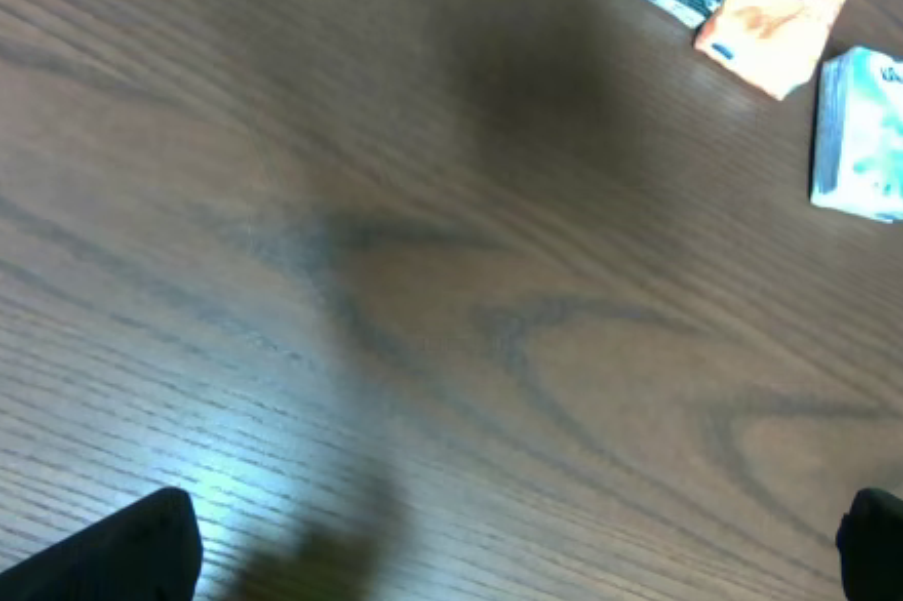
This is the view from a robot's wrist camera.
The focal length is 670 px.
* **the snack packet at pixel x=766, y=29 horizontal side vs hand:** right
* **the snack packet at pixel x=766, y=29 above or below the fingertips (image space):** above
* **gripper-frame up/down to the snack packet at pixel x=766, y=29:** 0.048 meters up
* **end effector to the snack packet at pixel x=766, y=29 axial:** 0.253 meters
